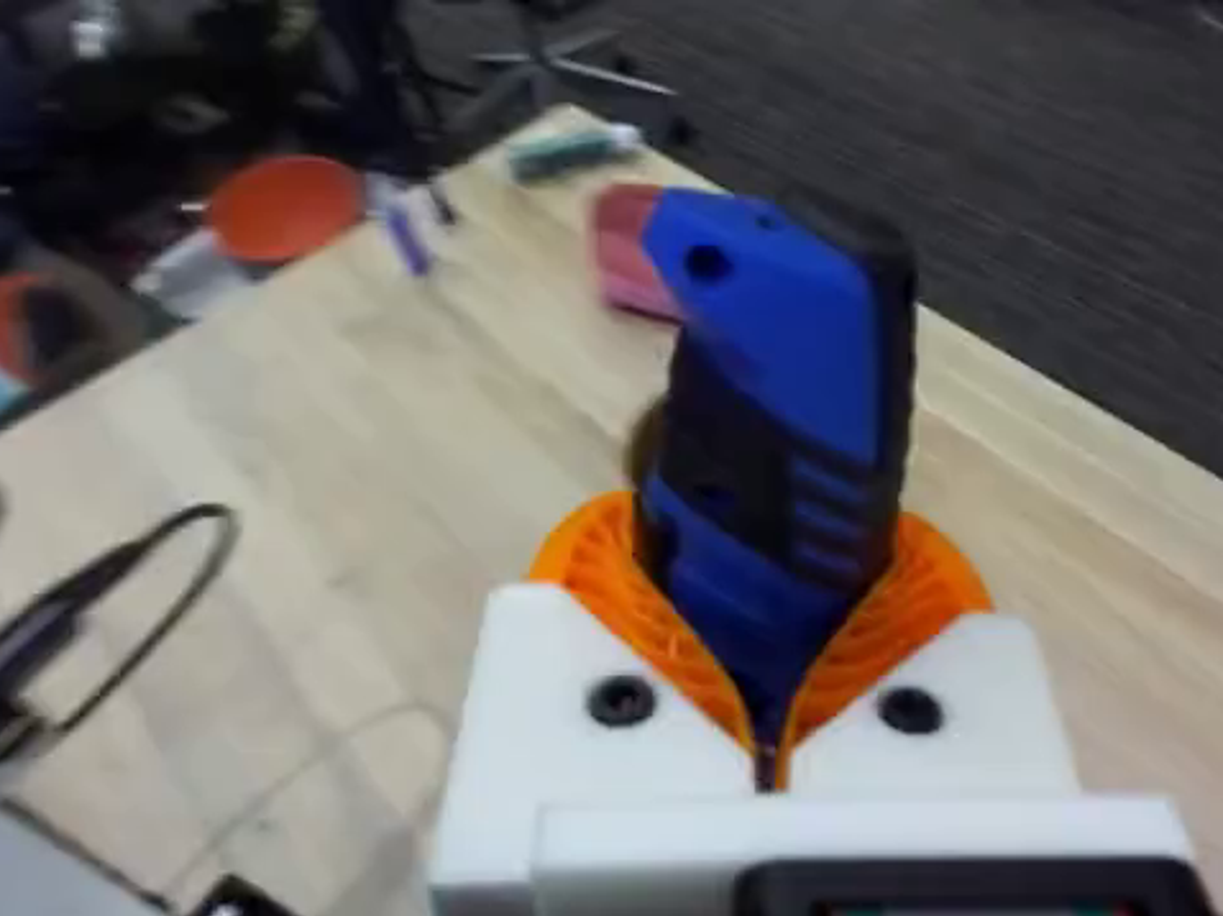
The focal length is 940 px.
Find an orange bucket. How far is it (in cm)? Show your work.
Position in the image: (287, 203)
Endpoints: (216, 236), (358, 177)
Size in pixels = √((358 - 216)² + (236 - 177)²) = 154 px
Actual size ≈ 15.3 cm
Distance = focal length · actual size / size in pixels = 940 · 15.3 / 154 = 93.4 cm
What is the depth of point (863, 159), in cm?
231.7
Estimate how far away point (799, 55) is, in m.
2.632
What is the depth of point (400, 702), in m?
0.607
